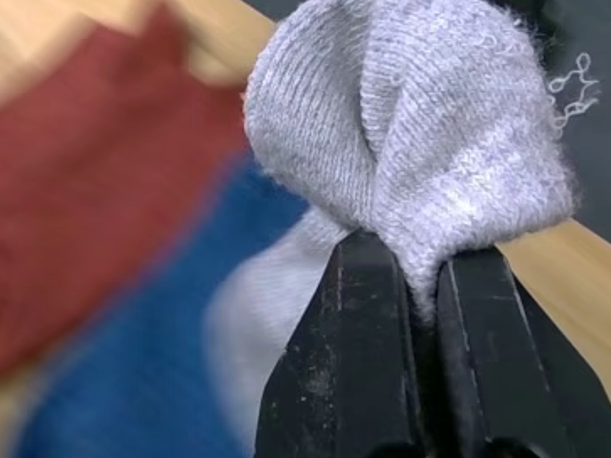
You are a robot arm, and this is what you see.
What distance is the light grey sock at 401,110 from the camera at?
8.9 centimeters
Verify: width of the light grey sock at 401,110 > 9.9 centimeters? Answer yes or no.
no
